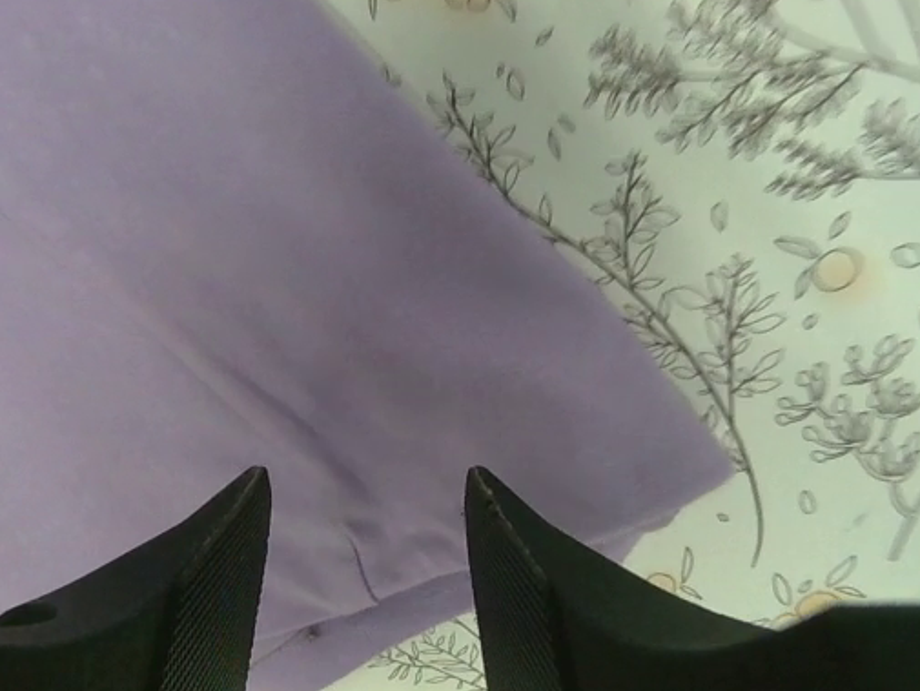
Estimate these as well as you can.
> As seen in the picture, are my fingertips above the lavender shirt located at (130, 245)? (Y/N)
N
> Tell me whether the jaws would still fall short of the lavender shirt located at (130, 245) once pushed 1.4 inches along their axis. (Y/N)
Y
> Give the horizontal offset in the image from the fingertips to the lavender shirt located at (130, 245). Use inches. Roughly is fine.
2 inches to the left
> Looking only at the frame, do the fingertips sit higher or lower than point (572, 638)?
higher
